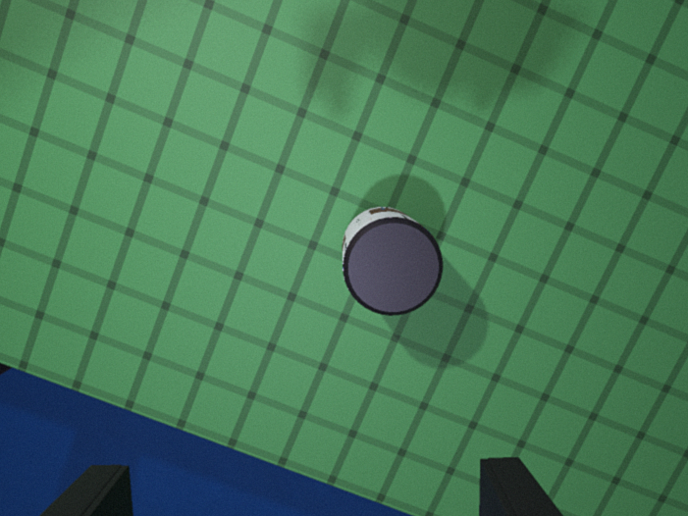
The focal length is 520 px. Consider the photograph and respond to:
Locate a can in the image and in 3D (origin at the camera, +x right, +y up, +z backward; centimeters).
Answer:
(390, 262), at (3.4, -0.3, -38.1)

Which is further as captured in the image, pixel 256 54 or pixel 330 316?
pixel 330 316

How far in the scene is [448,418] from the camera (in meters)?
0.520

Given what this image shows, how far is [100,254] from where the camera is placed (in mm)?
490

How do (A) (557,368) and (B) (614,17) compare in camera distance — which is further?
(A) (557,368)

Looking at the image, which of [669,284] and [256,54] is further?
[669,284]

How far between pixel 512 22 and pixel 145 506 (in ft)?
4.599

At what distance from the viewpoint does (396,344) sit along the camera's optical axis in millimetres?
507

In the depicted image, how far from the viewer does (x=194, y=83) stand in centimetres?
46.5

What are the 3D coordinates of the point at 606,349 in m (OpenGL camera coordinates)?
(0.255, -0.089, -0.509)

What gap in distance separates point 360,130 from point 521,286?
8.30 inches

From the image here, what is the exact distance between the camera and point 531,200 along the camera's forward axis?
0.484 metres

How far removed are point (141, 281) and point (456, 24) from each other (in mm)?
368

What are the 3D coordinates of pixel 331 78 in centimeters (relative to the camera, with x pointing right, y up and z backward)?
(-1.1, 15.9, -46.5)

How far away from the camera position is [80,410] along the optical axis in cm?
131.1

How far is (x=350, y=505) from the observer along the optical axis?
136.0 centimetres

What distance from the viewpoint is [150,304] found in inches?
19.62

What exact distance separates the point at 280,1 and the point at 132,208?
0.743 ft
